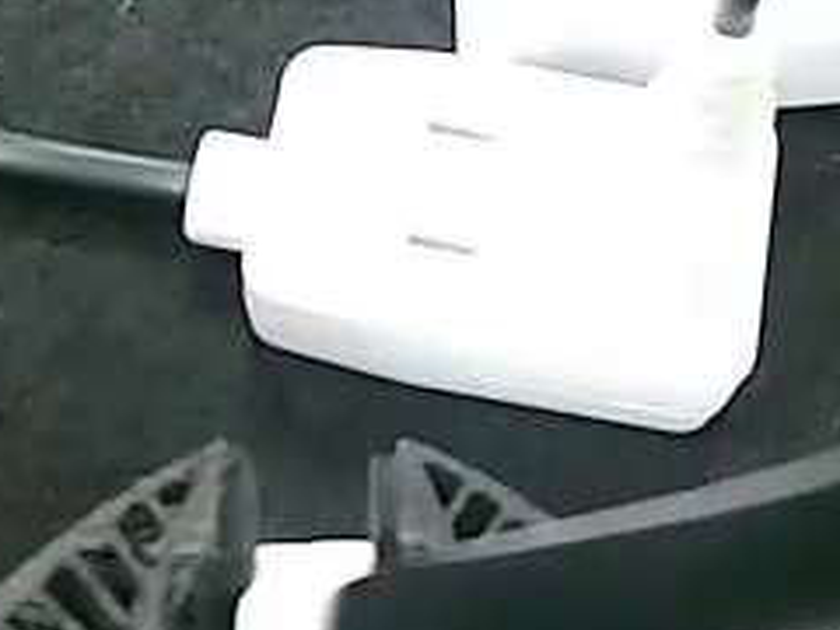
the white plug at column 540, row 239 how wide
approximately 3.3 cm
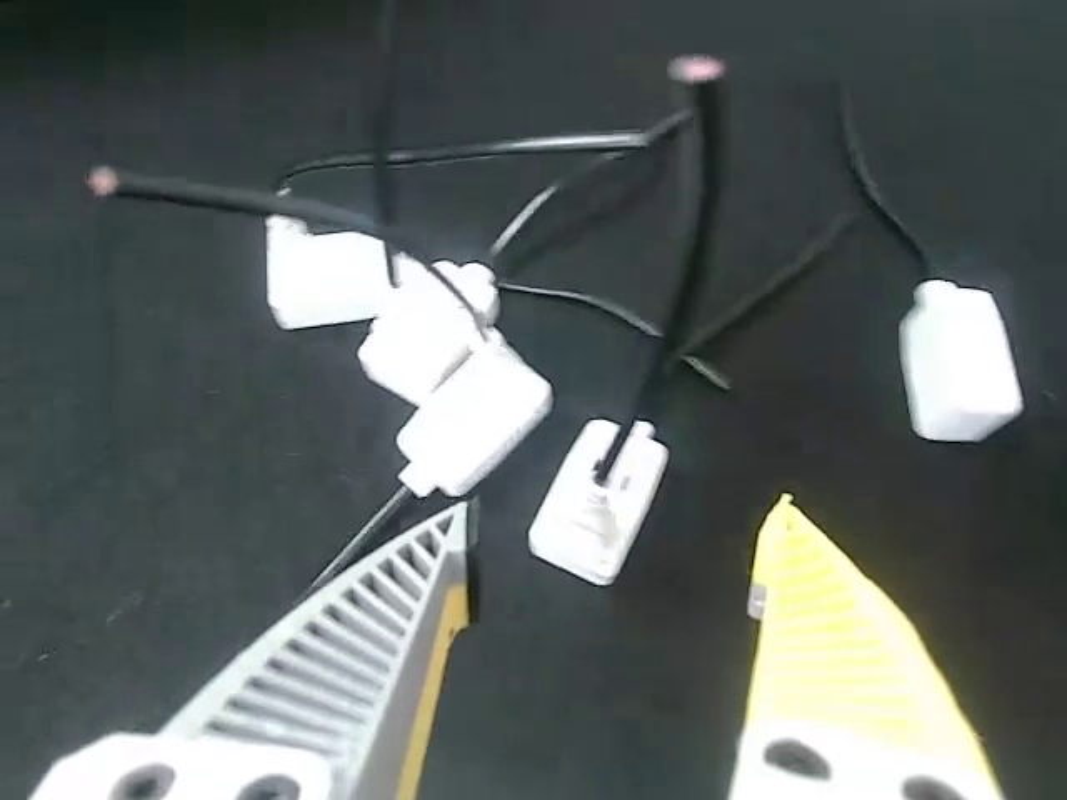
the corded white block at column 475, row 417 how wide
approximately 3.4 cm
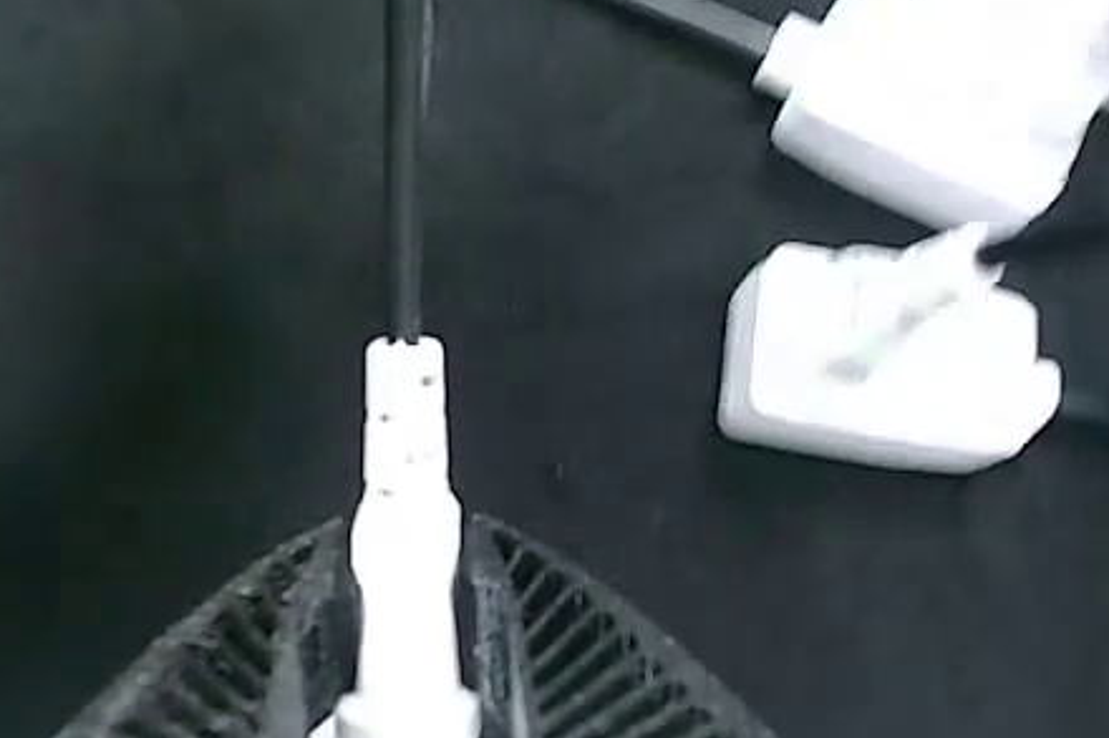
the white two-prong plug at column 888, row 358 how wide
approximately 5.2 cm
